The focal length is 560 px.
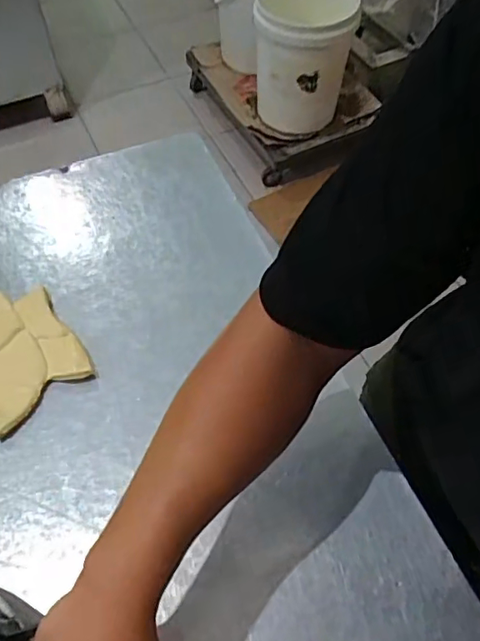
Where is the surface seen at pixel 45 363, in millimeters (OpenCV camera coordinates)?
(-199, 44, 567)

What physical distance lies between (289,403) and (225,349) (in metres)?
0.055

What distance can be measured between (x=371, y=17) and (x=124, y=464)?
1.617 meters

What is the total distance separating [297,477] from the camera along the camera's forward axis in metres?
0.520

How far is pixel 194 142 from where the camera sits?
764 millimetres

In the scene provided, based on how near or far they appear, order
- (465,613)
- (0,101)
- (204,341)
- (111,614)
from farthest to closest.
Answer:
(0,101), (204,341), (465,613), (111,614)

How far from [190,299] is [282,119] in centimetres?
127.2

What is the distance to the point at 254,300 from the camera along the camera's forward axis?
1.216 ft

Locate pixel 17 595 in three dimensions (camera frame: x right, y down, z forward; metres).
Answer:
(-0.186, 0.229, 0.455)

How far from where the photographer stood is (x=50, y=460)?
1.712 ft

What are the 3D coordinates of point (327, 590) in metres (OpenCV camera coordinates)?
(0.073, 0.224, 0.459)

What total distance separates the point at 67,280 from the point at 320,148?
4.255ft

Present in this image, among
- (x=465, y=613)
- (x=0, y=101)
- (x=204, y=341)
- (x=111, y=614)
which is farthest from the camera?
(x=0, y=101)

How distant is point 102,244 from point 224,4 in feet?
4.631

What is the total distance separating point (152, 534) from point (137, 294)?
334mm

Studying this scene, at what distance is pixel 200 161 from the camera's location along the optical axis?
74.4 centimetres

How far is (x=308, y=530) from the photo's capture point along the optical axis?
491 mm

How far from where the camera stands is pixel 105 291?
62.6 cm

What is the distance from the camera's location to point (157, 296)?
0.615 m

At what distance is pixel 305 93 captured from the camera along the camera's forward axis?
5.447 ft

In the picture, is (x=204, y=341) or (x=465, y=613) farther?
(x=204, y=341)

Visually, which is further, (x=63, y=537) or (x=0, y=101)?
(x=0, y=101)
